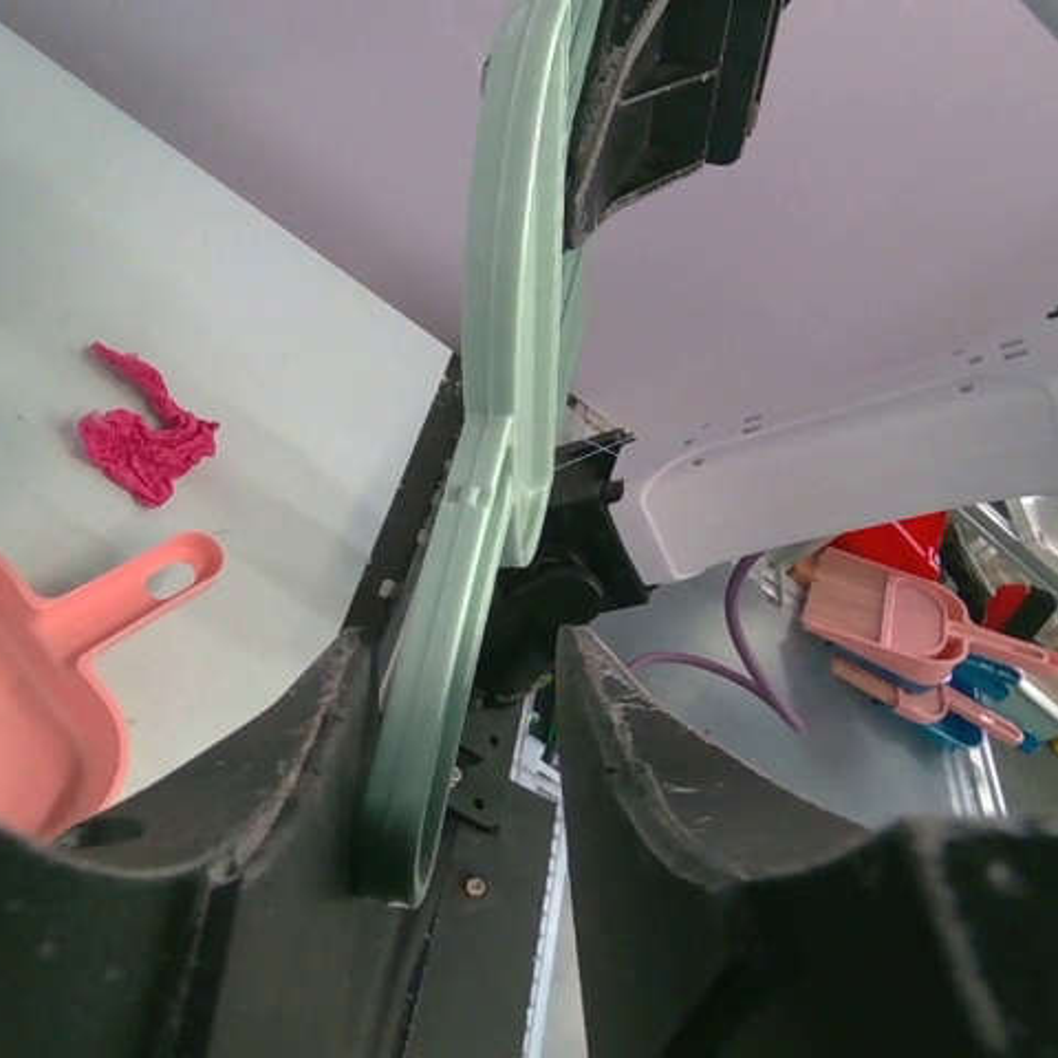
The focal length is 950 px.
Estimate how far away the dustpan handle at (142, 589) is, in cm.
38.7
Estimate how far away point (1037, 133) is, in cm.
59.7
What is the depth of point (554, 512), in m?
0.432
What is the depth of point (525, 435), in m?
0.152
